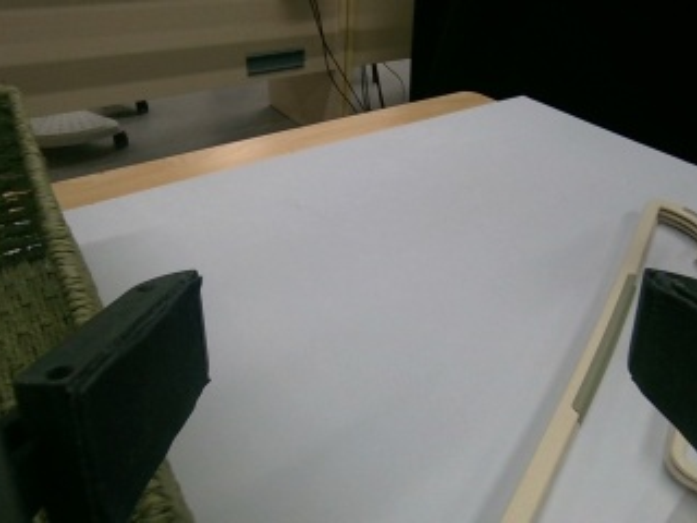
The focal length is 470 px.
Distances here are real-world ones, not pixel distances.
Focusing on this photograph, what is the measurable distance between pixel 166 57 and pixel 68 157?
0.647 m

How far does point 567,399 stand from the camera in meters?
0.269

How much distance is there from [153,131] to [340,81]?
79.6cm

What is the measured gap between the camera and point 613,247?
0.397 m

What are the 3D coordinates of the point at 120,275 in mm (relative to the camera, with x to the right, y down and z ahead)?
(-164, 10, 347)

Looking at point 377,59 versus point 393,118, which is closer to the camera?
point 393,118

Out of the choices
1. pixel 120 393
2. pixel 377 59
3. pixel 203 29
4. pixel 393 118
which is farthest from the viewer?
pixel 377 59

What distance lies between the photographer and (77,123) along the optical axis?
1.709 metres

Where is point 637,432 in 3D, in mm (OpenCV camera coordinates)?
(162, 96, 257)

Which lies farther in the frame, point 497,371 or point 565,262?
point 565,262

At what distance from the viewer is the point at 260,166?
0.486m

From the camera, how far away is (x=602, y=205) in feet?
1.476

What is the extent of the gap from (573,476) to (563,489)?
1.1cm

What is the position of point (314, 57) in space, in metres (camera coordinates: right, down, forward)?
(-0.114, -0.697, 1.619)

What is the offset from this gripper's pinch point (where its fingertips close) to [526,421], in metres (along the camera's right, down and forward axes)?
(0.086, 0.083, 0.148)

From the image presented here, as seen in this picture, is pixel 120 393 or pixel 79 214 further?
pixel 79 214

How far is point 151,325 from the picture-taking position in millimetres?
77

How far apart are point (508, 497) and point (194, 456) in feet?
0.514

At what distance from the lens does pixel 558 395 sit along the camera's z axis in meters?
0.275

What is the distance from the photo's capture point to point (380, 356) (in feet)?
0.968

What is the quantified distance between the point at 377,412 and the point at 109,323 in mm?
210

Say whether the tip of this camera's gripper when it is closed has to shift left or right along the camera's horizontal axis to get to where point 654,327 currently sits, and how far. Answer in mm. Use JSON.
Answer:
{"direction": "right", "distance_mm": 41}

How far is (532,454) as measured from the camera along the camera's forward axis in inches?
9.68

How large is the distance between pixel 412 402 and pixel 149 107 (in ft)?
7.205

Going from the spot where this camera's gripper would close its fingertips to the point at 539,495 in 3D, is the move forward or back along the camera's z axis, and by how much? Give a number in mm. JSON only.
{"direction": "forward", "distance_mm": 112}

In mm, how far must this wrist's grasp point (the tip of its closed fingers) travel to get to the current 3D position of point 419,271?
254

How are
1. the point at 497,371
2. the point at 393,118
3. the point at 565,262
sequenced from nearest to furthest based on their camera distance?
the point at 497,371 → the point at 565,262 → the point at 393,118
